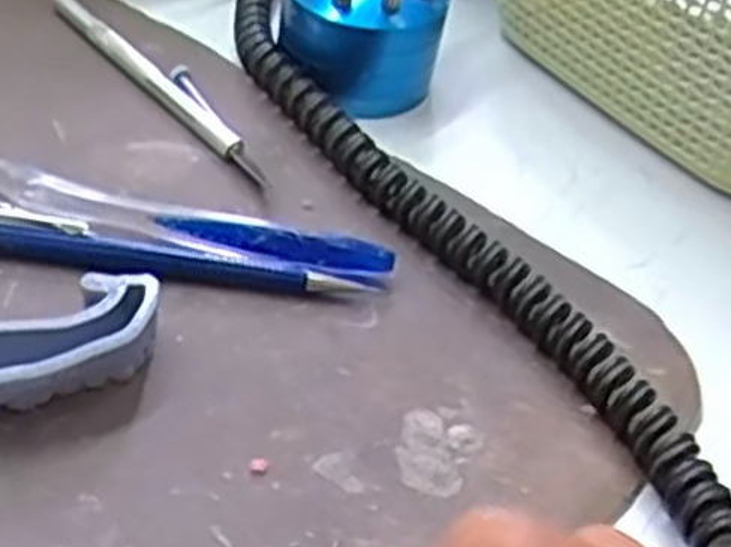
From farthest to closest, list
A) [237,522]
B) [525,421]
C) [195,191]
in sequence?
[195,191]
[525,421]
[237,522]

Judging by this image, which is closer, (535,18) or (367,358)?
(367,358)

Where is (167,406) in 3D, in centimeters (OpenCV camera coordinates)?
(-5.0, 3.4, 26.1)

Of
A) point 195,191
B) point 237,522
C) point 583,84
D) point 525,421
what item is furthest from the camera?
point 583,84

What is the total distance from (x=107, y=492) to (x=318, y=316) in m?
0.082

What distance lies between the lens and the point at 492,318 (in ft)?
1.007

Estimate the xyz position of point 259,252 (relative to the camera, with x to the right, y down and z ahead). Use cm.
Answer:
(-3.0, -0.6, 30.0)

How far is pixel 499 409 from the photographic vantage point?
28.2cm

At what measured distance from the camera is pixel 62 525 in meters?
0.231

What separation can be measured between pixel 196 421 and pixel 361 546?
5.1 cm

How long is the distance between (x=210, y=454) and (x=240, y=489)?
0.012 meters

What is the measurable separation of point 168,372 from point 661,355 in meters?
0.138

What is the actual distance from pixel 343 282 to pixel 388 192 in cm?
4.4

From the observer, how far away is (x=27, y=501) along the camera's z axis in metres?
0.233

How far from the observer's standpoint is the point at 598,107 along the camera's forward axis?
0.400 m

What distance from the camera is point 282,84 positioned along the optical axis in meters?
0.364

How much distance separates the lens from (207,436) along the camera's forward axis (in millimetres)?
256

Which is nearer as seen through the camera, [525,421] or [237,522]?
[237,522]

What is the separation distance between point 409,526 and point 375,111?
174mm

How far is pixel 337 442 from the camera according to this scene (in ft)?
0.862

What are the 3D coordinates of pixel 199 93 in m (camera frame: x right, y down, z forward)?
(-0.057, -0.062, 0.361)

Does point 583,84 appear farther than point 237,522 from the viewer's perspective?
Yes

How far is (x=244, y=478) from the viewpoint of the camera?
0.250 m
